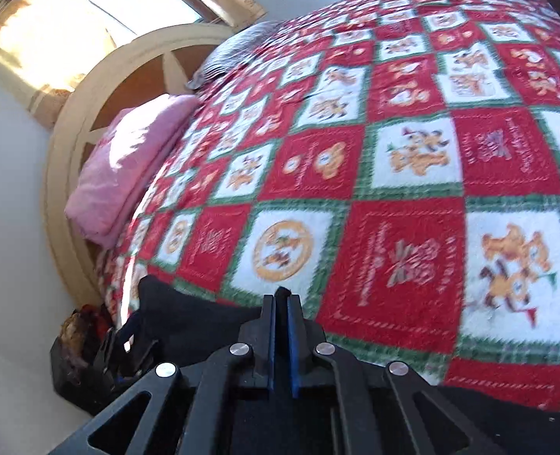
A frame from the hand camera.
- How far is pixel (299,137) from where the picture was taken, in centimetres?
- approximately 26.4 centimetres
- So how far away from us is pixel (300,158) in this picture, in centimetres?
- approximately 24.2 centimetres
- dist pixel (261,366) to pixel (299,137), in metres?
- approximately 0.247 metres
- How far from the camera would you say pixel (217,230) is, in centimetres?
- approximately 26.4 centimetres
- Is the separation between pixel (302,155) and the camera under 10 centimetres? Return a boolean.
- false
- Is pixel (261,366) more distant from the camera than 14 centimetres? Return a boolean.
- false
